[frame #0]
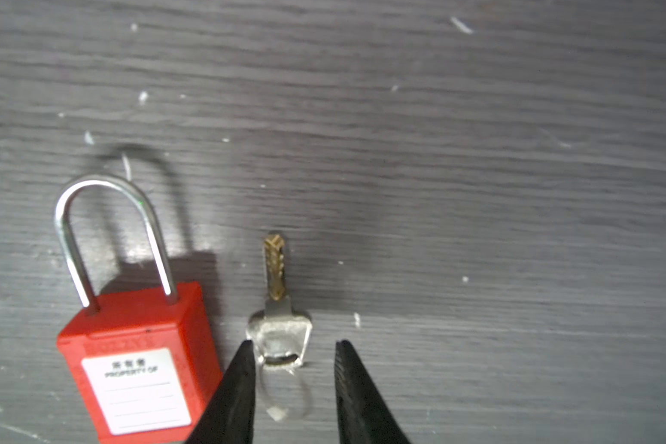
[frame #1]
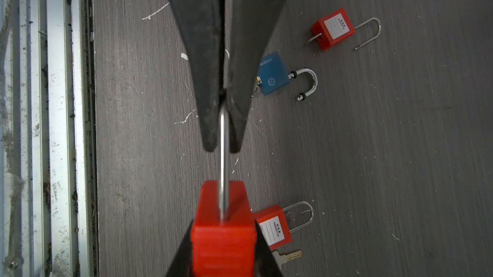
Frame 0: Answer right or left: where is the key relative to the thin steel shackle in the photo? Right
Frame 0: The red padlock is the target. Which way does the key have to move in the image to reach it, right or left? Left
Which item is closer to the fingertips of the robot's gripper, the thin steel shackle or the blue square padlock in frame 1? The thin steel shackle
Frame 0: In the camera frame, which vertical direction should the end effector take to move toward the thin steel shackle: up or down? Up
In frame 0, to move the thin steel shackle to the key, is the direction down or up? Down
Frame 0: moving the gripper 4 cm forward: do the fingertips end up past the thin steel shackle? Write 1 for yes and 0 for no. 1
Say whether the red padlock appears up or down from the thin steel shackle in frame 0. Down
